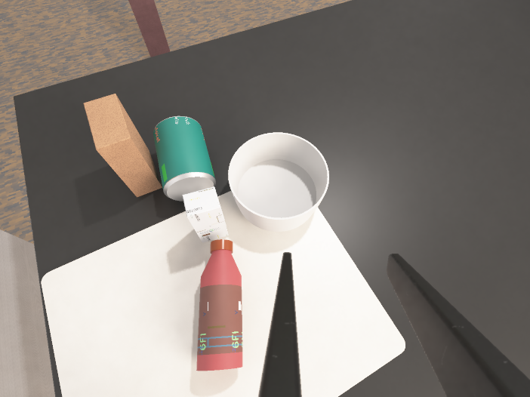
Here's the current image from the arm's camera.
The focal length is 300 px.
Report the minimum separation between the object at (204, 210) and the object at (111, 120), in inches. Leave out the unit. 3.5
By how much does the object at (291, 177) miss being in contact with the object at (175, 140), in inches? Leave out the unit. 0.9
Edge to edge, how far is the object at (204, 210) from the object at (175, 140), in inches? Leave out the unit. 1.6
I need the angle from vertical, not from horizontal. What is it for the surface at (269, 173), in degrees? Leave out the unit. 90
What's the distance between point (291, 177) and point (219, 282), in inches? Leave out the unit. 8.0
